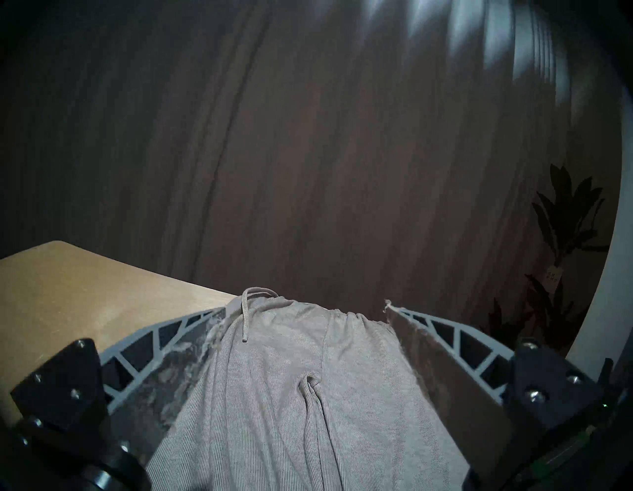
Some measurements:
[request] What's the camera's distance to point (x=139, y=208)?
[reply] ~39.5 in
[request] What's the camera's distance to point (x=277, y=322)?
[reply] ~15.9 in
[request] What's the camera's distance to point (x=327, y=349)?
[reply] ~14.6 in
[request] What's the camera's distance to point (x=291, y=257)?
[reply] ~44.7 in
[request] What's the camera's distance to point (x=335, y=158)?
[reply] ~41.8 in
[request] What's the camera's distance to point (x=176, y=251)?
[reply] ~41.9 in
